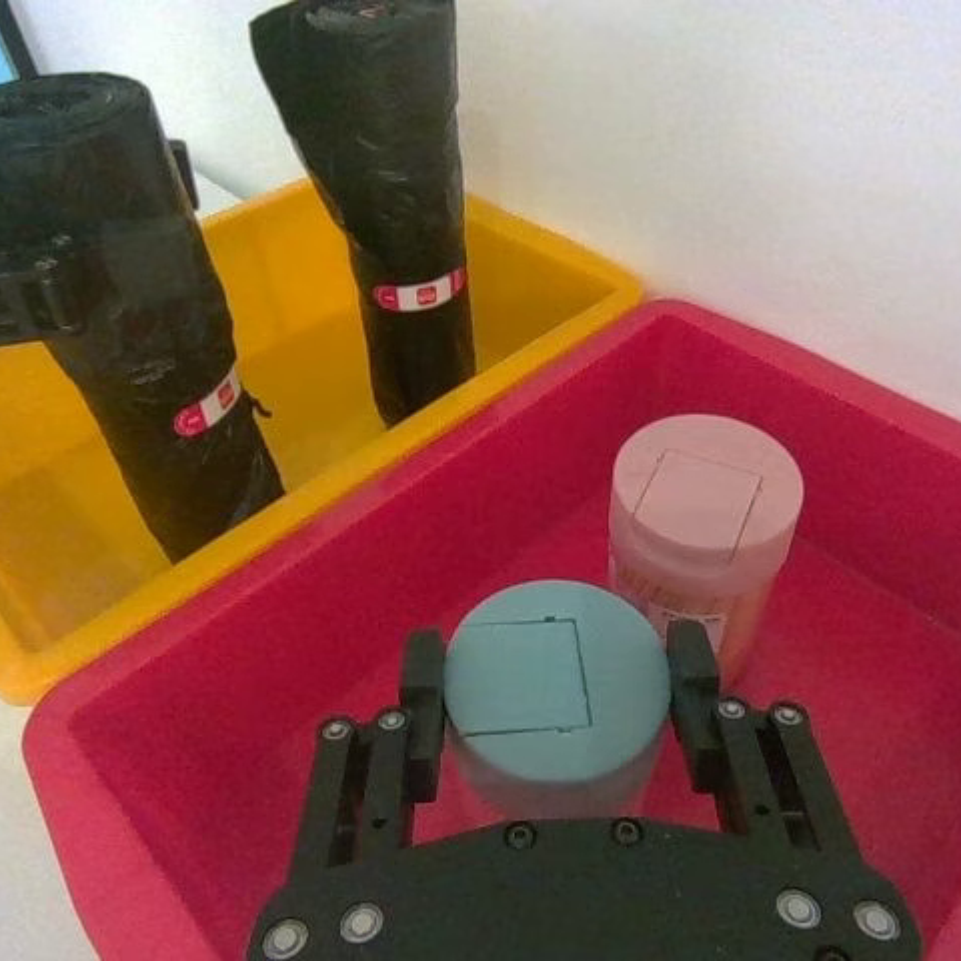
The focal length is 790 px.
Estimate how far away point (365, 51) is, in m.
0.222
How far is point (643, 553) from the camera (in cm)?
20.4
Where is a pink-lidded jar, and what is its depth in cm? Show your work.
Pixel: (707, 489)
Edge pixels: (611, 504), (776, 570)
Size in the image = √((776 - 611)² + (570 - 504)²) = 178 px
True size ≈ 4.5 cm
Distance from the camera = focal length × true size / size in the image = 790 × 4.5 / 178 = 20.0 cm
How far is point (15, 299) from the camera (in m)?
0.171
